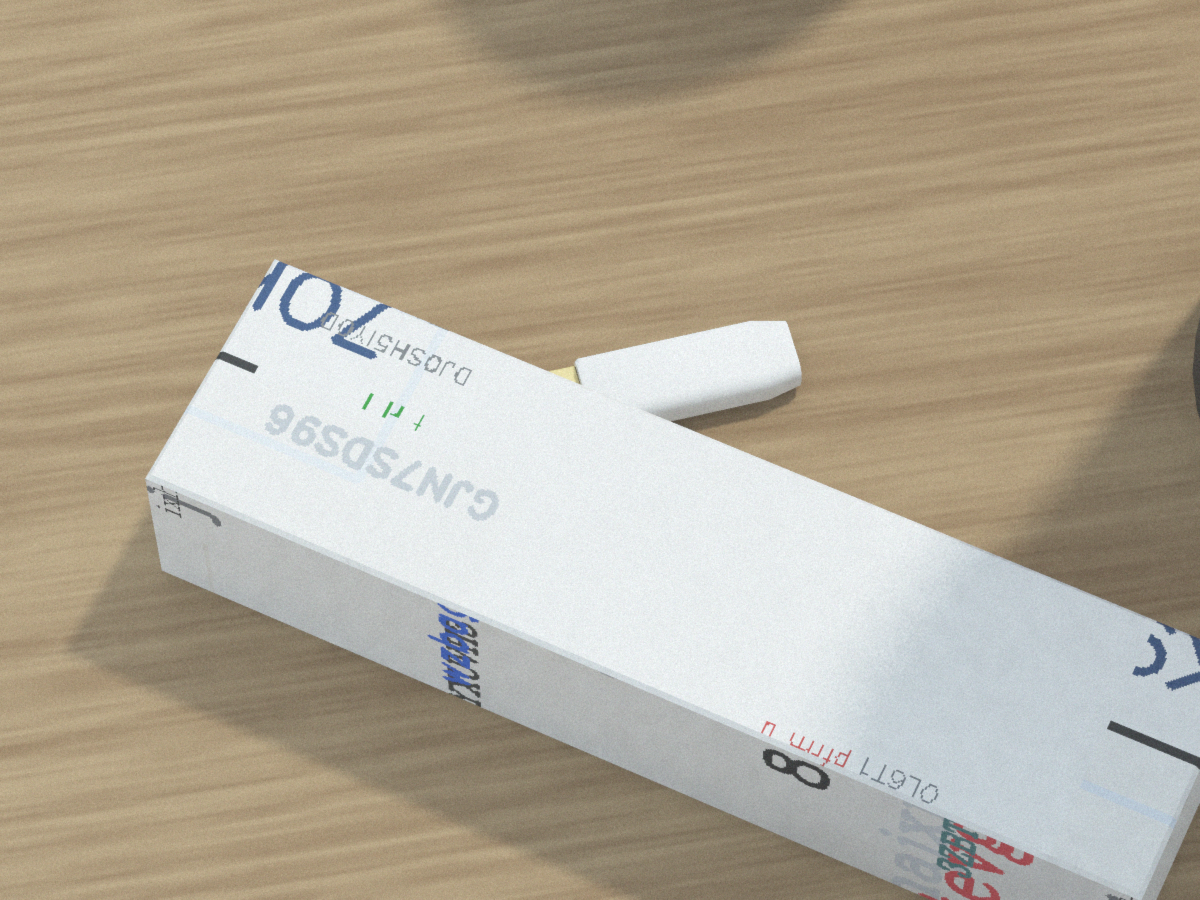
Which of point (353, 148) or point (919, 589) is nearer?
point (919, 589)

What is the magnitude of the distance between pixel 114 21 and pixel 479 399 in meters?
0.129

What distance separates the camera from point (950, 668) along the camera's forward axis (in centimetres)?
76.1

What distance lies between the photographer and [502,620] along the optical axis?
2.510ft

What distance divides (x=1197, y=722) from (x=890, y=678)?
0.167 ft

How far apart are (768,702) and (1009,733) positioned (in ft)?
0.131

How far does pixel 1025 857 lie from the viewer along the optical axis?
747mm

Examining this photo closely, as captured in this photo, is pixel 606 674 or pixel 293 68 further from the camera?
pixel 293 68

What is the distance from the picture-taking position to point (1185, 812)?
76.1 cm

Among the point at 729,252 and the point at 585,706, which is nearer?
the point at 585,706

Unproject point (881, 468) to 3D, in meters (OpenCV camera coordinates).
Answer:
(0.050, 0.003, 0.820)

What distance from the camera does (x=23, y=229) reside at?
84.4 centimetres

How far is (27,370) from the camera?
0.829m

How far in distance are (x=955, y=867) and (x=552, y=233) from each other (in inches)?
5.97

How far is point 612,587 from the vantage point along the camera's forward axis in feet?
2.520

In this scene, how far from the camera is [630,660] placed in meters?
0.762

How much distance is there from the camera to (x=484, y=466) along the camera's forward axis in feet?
2.556

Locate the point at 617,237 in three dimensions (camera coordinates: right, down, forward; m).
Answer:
(0.003, -0.039, 0.843)

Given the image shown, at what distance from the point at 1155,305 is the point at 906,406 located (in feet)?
0.166

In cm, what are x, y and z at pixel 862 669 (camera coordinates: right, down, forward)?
(4.4, 3.6, 76.1)

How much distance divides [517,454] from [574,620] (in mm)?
33
